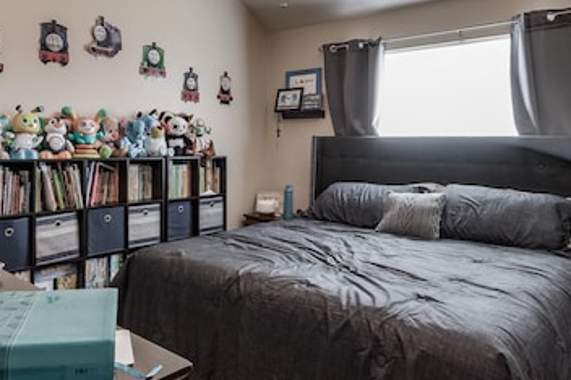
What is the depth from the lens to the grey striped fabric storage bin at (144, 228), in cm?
306.8
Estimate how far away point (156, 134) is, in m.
3.15
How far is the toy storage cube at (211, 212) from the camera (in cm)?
352.5
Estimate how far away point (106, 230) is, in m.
2.85
